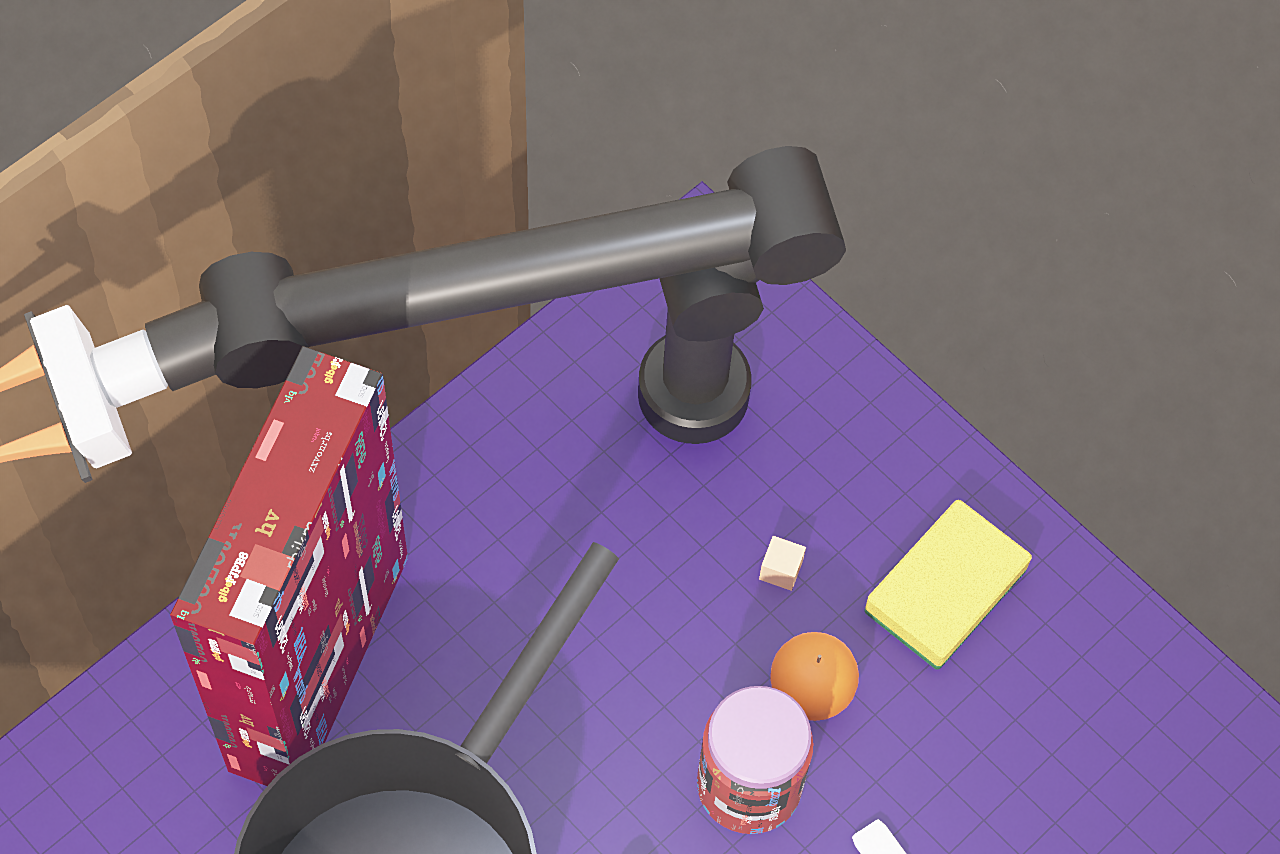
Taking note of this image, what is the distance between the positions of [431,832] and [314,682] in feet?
0.49

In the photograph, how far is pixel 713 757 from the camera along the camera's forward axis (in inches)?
65.43

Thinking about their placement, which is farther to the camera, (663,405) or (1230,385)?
(1230,385)

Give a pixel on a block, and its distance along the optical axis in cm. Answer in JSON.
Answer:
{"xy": [782, 563], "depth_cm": 181.1}

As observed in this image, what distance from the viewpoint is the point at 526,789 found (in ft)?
5.76

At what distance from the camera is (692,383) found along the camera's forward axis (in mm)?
1829

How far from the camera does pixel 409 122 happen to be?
2.06m

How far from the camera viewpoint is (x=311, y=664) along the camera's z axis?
164.5 cm

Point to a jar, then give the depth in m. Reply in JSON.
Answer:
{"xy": [754, 760], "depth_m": 1.653}

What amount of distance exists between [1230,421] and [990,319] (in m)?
0.28

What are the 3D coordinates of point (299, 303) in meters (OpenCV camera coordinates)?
(-0.232, -0.084, 1.676)

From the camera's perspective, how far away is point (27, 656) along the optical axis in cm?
224.2

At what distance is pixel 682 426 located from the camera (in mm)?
1854

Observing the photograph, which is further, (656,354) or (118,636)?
(118,636)

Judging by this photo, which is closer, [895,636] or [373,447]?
[373,447]

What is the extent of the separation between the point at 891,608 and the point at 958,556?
0.218ft

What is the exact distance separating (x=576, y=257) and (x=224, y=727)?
1.300ft

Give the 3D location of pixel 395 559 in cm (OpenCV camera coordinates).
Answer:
(-17.8, 9.6, 179.0)

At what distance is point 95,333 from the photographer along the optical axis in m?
1.93
